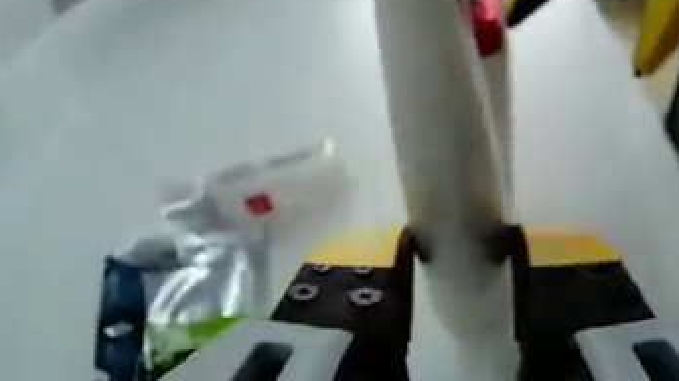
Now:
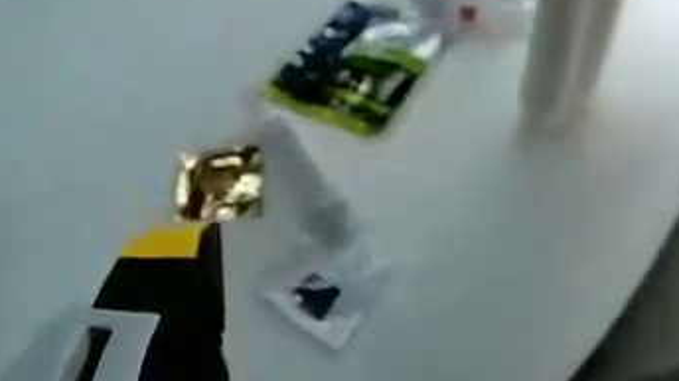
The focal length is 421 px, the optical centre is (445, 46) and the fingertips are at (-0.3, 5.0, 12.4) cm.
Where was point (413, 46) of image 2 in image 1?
[221, 294]
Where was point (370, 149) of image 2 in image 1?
out of view
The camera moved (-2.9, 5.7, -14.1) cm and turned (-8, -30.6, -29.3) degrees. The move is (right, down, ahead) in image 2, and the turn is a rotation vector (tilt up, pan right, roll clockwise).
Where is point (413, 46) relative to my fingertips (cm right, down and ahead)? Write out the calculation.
Match in image 1: (221, 294)
Lens distortion: too large to triangulate
Depth ≈ 37.1 cm
Right of the camera = (x - centre x) × depth / focal length = (413 - 445) × 37.1 / 421 = -2.8 cm
Down from the camera = (y - centre y) × depth / focal length = (46 - 46) × 37.1 / 421 = 0.0 cm
Offset = (right, down, depth) - fingertips = (-2.8, 0.0, 37.1) - (-0.3, 5.0, 12.4) = (-2.5, -5.0, 24.7) cm
Between the fingers? no
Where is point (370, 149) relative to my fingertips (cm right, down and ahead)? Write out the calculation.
Match in image 1: out of view, so can't triangulate
Depth ≈ 28.0 cm
Right of the camera ≈ -5.2 cm
Down from the camera ≈ 7.0 cm
Offset = (right, down, depth) - fingertips = (-5.2, 7.0, 28.0) - (-0.3, 5.0, 12.4) = (-4.9, 2.0, 15.6) cm
Between the fingers? no
